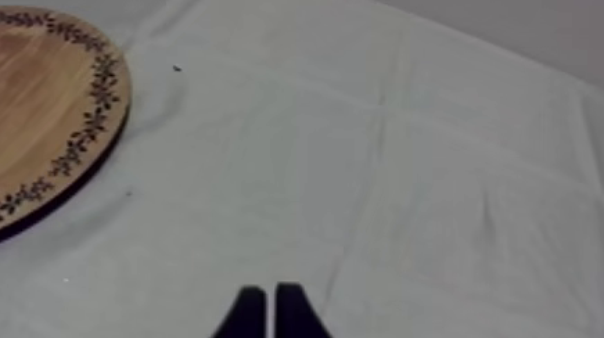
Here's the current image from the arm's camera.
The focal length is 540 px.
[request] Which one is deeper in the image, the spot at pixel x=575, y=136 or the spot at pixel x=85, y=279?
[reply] spot at pixel x=575, y=136
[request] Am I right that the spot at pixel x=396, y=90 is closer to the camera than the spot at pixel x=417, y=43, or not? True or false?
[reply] True.
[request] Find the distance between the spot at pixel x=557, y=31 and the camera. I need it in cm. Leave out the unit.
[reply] 56.9
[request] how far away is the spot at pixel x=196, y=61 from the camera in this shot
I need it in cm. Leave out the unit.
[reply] 43.6
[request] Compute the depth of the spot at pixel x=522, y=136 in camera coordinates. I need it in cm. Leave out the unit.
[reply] 47.3
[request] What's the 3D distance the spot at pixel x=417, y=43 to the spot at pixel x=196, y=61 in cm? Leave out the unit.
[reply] 23.8
